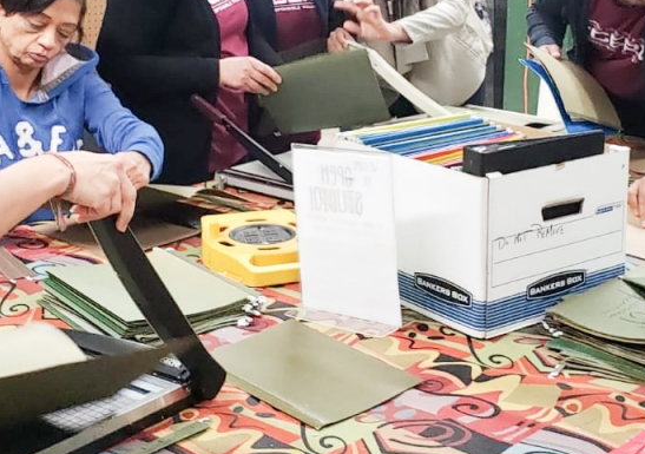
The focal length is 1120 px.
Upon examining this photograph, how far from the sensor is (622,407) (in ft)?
4.41

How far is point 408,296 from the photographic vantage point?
5.37 feet

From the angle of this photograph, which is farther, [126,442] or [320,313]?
[320,313]

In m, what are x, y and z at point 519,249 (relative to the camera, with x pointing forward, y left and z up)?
(1.53, -0.27, -0.03)

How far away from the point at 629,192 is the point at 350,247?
713 millimetres

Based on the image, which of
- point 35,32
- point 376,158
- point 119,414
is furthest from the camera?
point 35,32

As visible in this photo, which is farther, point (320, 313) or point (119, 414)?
point (320, 313)

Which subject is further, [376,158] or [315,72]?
[315,72]

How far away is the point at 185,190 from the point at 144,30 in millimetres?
569

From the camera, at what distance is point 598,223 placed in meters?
1.61

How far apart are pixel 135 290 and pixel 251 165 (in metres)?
0.99

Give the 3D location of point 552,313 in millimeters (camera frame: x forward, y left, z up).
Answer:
(1553, -322, -120)

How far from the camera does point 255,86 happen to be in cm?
241

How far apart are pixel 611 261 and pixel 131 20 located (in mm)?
1336

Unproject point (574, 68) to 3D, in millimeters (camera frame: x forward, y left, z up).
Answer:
(2380, -548, 343)

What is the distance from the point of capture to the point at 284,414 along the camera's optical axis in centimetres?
133

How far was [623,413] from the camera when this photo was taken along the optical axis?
4.36 feet

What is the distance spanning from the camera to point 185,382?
1.34 m

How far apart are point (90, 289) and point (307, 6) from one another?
156cm

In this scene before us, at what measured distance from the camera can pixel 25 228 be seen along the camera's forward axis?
203 cm

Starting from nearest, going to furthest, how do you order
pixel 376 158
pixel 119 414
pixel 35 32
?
1. pixel 119 414
2. pixel 376 158
3. pixel 35 32

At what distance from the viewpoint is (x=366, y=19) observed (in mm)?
2977

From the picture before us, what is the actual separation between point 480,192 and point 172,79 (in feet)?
3.90
